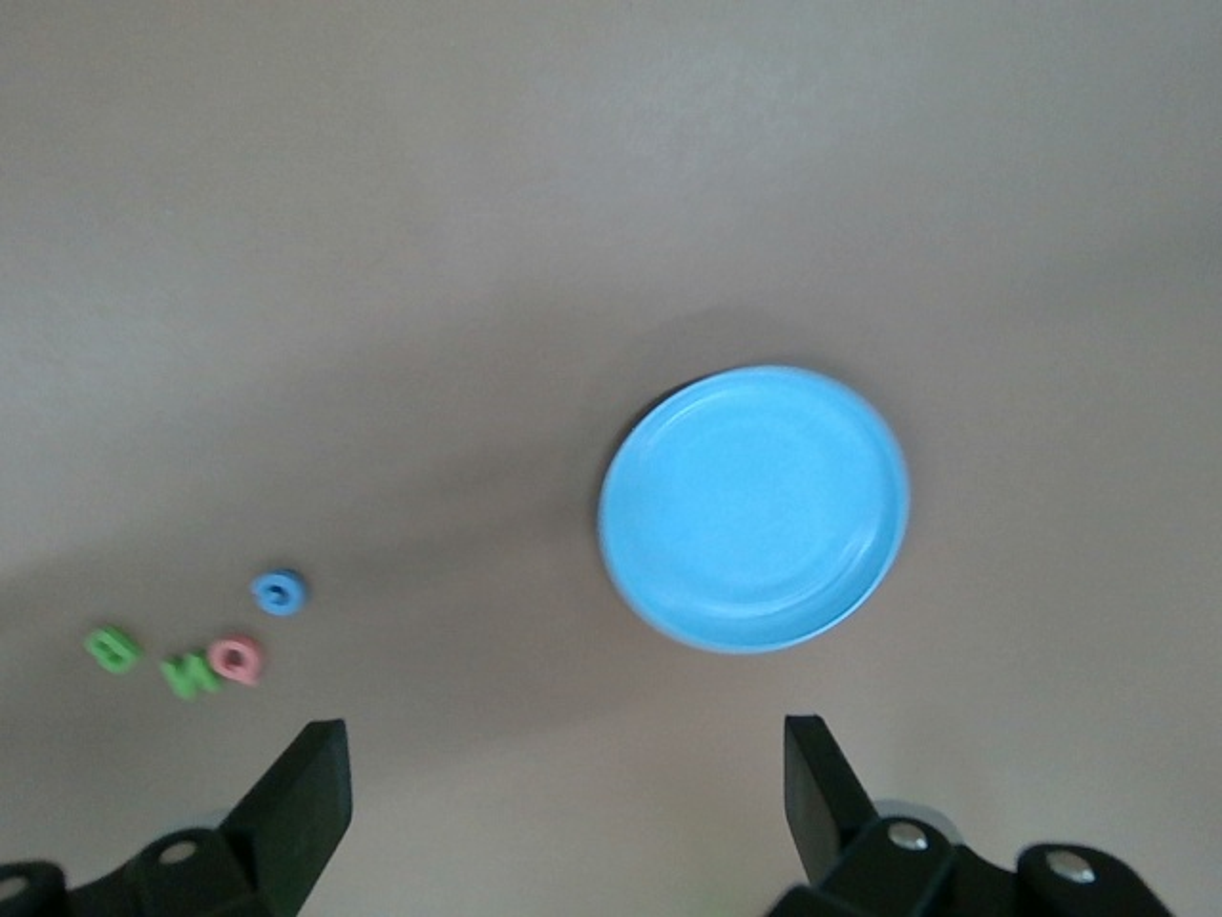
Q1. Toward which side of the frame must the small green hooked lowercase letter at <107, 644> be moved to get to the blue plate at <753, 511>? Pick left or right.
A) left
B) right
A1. B

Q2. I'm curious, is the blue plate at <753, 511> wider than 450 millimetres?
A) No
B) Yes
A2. A

